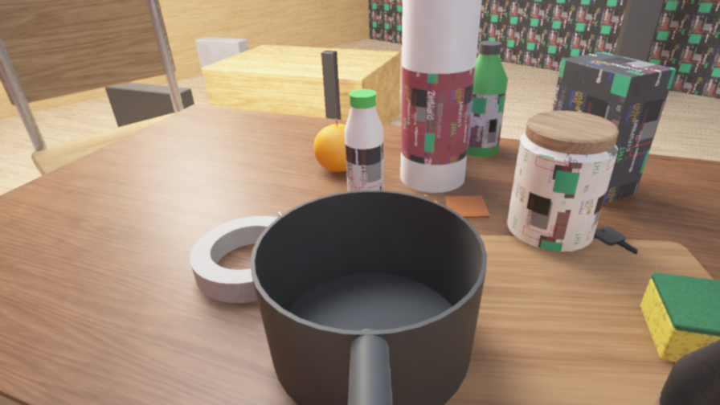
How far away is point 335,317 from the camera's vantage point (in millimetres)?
390

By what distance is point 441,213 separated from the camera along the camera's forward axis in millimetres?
374

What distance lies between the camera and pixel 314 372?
28.5 centimetres

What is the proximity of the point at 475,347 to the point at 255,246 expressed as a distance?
19.4 cm

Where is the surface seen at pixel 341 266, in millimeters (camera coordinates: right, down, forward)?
(-18, 62, 432)

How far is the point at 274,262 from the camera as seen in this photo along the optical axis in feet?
1.198

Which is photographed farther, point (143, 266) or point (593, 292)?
point (143, 266)

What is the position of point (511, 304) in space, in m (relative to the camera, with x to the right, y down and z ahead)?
(0.137, 0.092, 0.403)

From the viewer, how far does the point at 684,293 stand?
13.85 inches

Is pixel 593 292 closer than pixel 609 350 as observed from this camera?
No

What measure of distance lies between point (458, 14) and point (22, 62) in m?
1.125

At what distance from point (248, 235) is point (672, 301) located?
396 mm

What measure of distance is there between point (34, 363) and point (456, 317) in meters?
0.343

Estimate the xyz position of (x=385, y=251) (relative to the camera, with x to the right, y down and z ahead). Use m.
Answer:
(0.024, 0.047, 0.426)

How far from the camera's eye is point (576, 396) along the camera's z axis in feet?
1.053

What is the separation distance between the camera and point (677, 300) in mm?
345

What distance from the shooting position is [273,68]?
88.07 inches

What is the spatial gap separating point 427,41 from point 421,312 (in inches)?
11.54

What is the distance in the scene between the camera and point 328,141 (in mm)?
606

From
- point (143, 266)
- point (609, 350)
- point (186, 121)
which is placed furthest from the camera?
point (186, 121)

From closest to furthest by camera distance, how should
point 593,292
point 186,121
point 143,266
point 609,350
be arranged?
point 609,350, point 593,292, point 143,266, point 186,121

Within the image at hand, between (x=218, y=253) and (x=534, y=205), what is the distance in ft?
1.085

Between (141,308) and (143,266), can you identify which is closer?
(141,308)
